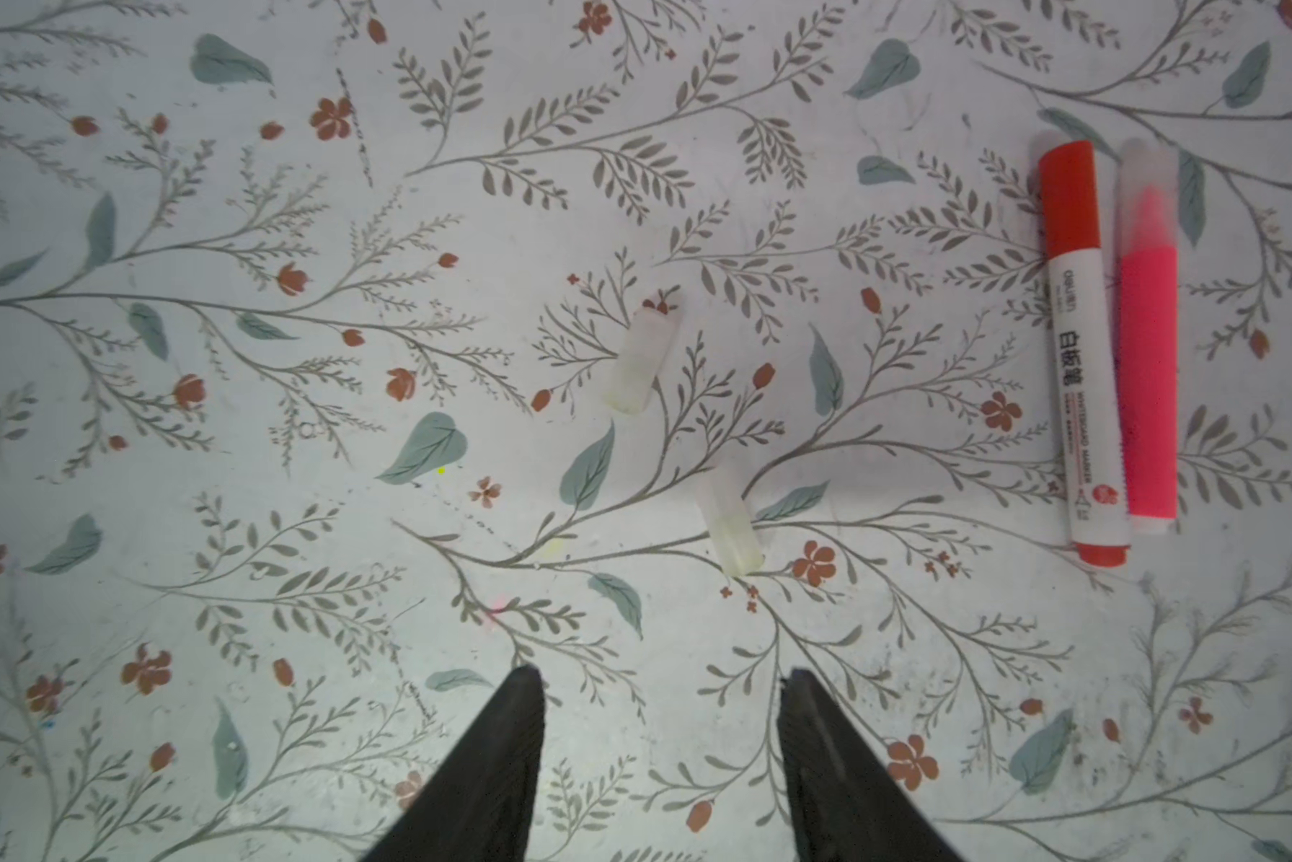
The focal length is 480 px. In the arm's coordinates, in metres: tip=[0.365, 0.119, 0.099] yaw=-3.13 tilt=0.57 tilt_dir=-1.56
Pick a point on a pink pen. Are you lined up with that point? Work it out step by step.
Pink pen: pixel (1147, 376)
Where the gripper would land: (656, 590)
Gap right in the picture: about 0.175 m
Gap up in the picture: about 0.071 m
Picture right, in the arm's axes = (cos(yaw), sin(yaw)) = (cos(-3.13), sin(-3.13)) = (-1.000, -0.012)
Picture up, in the arm's axes = (-sin(yaw), cos(yaw)) = (0.012, -1.000)
Move = gap right * picture right + gap up * picture up = 0.175 * (-1.000, -0.012) + 0.071 * (0.012, -1.000) = (-0.174, -0.073) m
New position = tip + move = (0.365, 0.119) + (-0.174, -0.073) = (0.191, 0.046) m
Length of the move = sqrt((-0.174)^2 + (-0.073)^2) = 0.189 m
Lined up (within 0.02 m)? 0.189 >= 0.02, so no
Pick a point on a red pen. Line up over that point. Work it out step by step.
Red pen: pixel (1082, 352)
Where the gripper would land: (656, 590)
Gap right in the picture: about 0.153 m
Gap up in the picture: about 0.079 m
Picture right, in the arm's axes = (cos(yaw), sin(yaw)) = (cos(-3.13), sin(-3.13)) = (-1.000, -0.012)
Picture up, in the arm's axes = (-sin(yaw), cos(yaw)) = (0.012, -1.000)
Move = gap right * picture right + gap up * picture up = 0.153 * (-1.000, -0.012) + 0.079 * (0.012, -1.000) = (-0.152, -0.081) m
New position = tip + move = (0.365, 0.119) + (-0.152, -0.081) = (0.213, 0.038) m
Length of the move = sqrt((-0.152)^2 + (-0.081)^2) = 0.172 m
Lined up before the move (within 0.02 m)? 0.172 >= 0.02, so no
